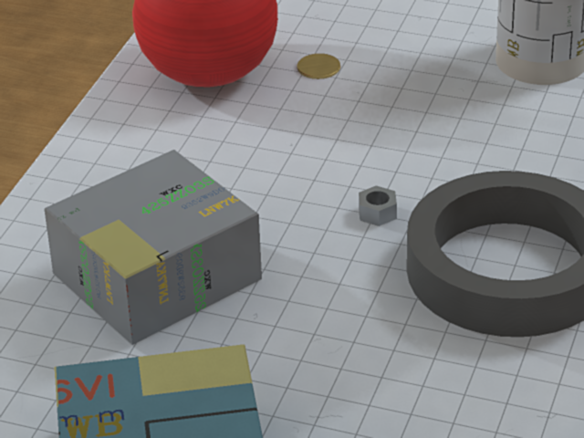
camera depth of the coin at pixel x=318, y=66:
1.068 meters
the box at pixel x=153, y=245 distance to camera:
0.871 meters
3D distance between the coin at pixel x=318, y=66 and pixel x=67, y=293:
0.239 meters
